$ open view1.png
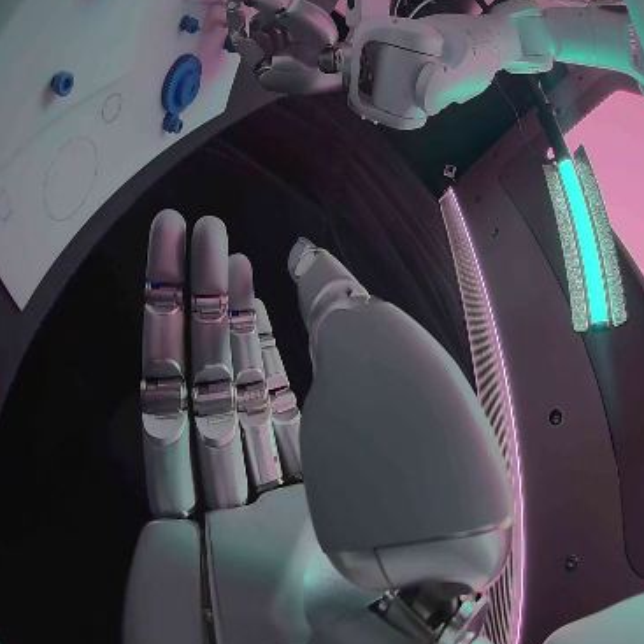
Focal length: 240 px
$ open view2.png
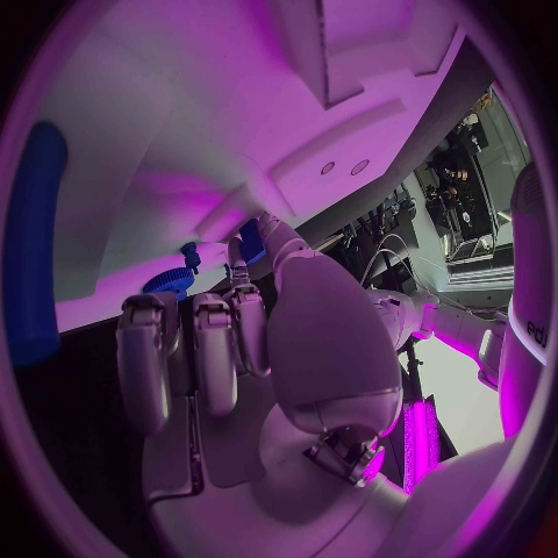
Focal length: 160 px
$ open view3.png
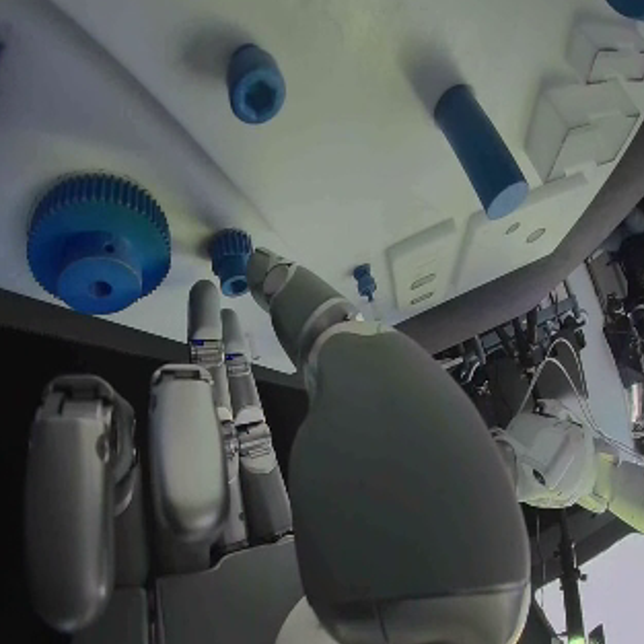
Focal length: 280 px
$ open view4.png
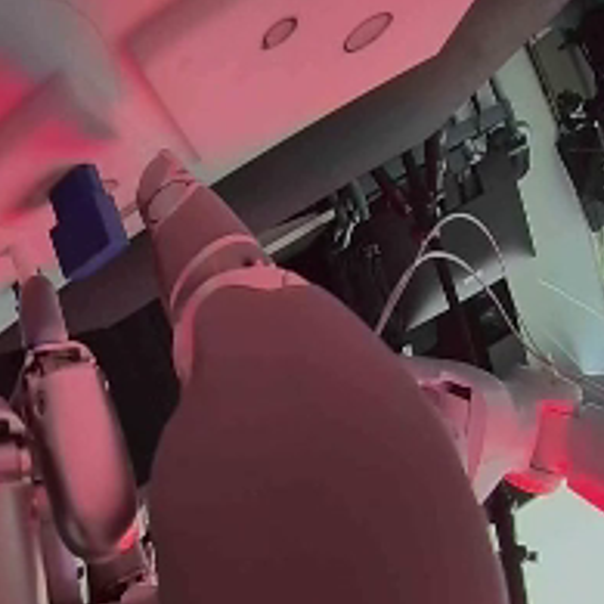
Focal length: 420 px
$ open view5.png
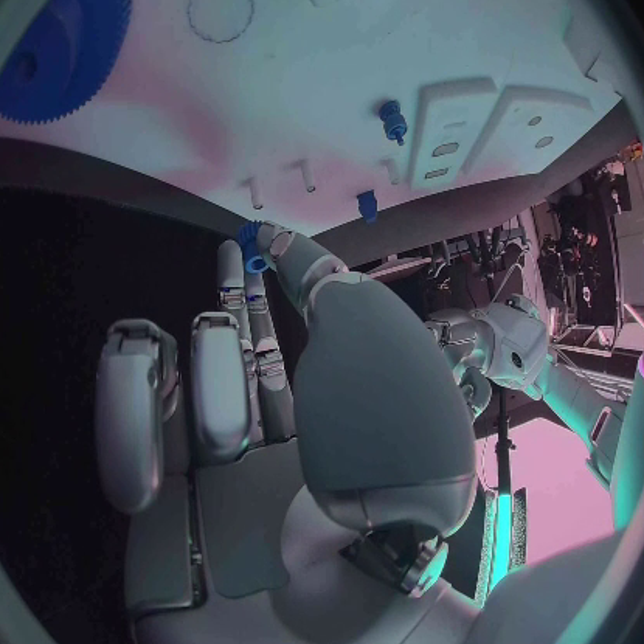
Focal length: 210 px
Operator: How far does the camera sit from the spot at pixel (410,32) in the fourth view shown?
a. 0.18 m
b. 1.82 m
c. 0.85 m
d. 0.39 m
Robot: a.
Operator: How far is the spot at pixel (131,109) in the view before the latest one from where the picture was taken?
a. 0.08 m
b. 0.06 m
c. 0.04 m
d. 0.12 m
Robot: d.
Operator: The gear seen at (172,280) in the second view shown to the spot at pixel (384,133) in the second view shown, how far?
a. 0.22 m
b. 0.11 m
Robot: a.
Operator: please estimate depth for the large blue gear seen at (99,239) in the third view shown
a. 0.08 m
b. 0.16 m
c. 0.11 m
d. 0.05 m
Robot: a.
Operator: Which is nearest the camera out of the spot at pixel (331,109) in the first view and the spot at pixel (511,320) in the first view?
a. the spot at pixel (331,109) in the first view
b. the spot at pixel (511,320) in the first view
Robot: b.
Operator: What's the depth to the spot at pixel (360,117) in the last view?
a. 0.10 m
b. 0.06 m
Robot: a.
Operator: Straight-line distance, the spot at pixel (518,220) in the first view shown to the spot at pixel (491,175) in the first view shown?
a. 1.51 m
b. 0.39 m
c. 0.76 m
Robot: c.
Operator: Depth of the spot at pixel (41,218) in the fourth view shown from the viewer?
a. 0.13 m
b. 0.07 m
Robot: a.
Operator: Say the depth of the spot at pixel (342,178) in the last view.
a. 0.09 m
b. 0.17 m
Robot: b.
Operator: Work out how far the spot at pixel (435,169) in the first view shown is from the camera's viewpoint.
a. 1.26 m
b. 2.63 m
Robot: b.
